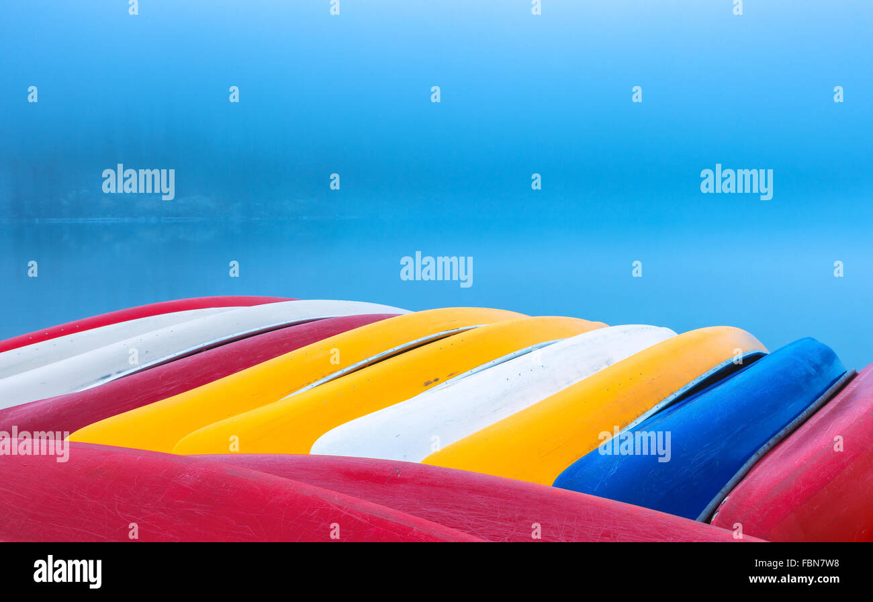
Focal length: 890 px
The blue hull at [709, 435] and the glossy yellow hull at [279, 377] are 6.6 feet apart.
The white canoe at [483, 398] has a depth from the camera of 12.8 feet.
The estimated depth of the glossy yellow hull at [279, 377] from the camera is 14.1 feet.
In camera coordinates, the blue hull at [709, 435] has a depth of 11.3 feet.
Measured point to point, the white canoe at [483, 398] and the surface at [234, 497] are 4.9 feet apart.
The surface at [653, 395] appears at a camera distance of 12.6 feet.
